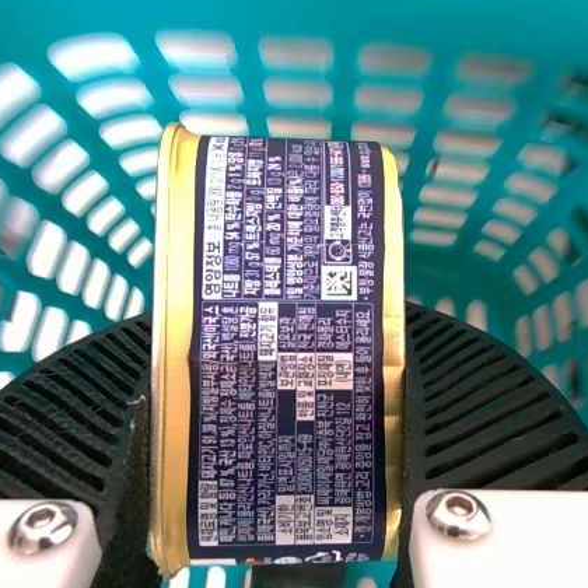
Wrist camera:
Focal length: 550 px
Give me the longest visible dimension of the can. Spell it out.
Eight centimetres
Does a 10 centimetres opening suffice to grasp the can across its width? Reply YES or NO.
YES
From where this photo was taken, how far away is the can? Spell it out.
Ten centimetres
